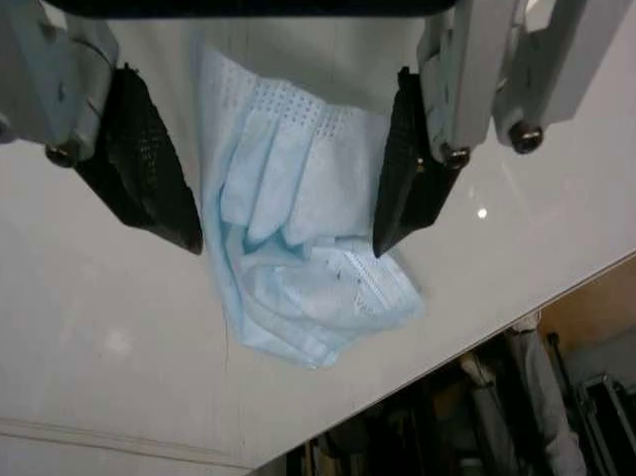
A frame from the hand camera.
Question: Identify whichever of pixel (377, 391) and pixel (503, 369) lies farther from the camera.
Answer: pixel (503, 369)

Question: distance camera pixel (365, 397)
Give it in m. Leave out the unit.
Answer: 0.26

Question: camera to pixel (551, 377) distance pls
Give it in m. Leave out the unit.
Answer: 1.51

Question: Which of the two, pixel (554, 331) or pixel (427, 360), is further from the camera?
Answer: pixel (554, 331)

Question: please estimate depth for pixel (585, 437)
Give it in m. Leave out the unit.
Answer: 1.92

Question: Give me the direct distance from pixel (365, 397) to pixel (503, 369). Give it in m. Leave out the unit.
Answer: 1.79

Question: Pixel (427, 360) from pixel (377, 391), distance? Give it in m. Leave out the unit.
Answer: 0.05

